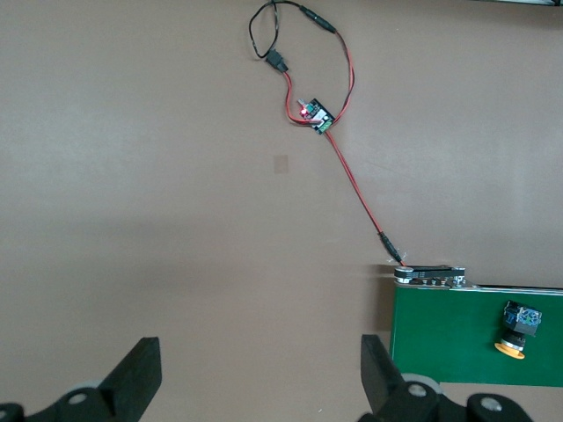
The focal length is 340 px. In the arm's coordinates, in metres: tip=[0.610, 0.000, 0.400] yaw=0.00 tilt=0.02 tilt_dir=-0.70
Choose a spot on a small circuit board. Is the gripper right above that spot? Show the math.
Small circuit board: pixel (313, 110)
Spot straight below the gripper: (275, 227)
Error right in the image ≈ 0.065 m
Error up in the image ≈ 0.189 m
Image right, in the arm's axes = (cos(yaw), sin(yaw)) = (cos(0.00), sin(0.00)) = (1.000, 0.000)
Image up, in the arm's axes = (-sin(yaw), cos(yaw)) = (0.000, 1.000)
Move = error right * image right + error up * image up = 0.065 * (1.000, 0.000) + 0.189 * (0.000, 1.000) = (0.065, 0.189) m
Target = tip + move = (0.610, 0.000) + (0.065, 0.189) = (0.675, 0.189) m
Distance to move = sqrt(0.065^2 + 0.189^2) = 0.200 m
Lined up (within 0.02 m)? 0.200 >= 0.02, so no
